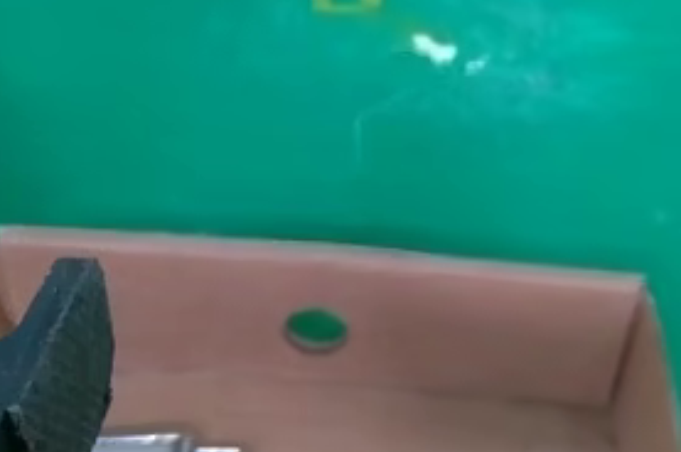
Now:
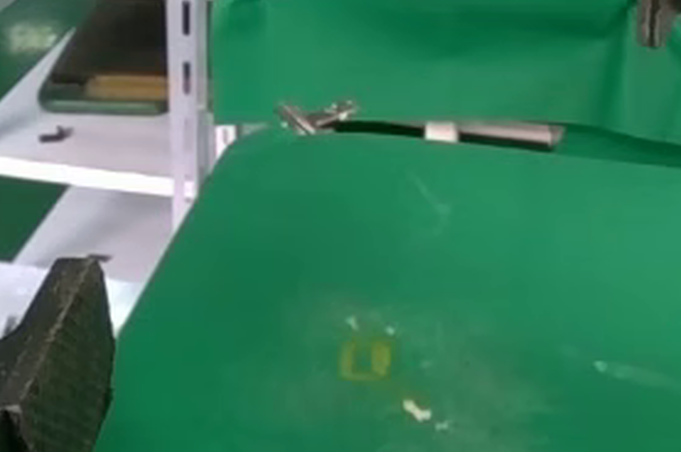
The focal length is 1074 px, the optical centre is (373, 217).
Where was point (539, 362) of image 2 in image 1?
out of view
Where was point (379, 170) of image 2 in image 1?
out of view
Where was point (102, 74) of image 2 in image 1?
out of view
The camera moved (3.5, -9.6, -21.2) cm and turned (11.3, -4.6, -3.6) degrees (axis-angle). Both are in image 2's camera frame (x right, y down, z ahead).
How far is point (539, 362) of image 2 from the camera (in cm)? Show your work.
In image 1: out of view, so can't triangulate
Depth ~ 68.4 cm
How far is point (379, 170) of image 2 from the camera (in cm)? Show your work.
In image 1: out of view, so can't triangulate
Depth ~ 86.4 cm
